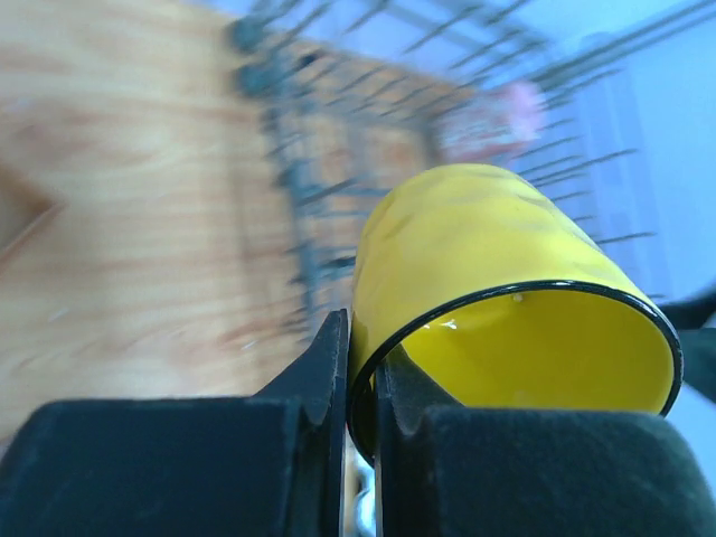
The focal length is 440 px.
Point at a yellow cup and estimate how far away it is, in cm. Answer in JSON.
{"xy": [496, 293], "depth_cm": 9.3}
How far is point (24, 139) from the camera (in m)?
0.33
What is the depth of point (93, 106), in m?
0.36
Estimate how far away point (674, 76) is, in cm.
63.8
